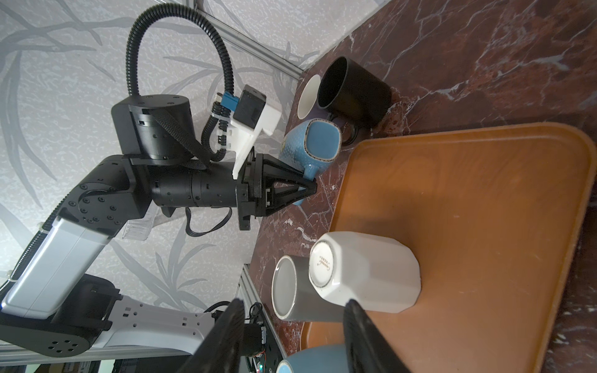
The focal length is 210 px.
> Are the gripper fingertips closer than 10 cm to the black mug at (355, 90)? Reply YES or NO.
NO
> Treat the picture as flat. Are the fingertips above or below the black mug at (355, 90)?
below
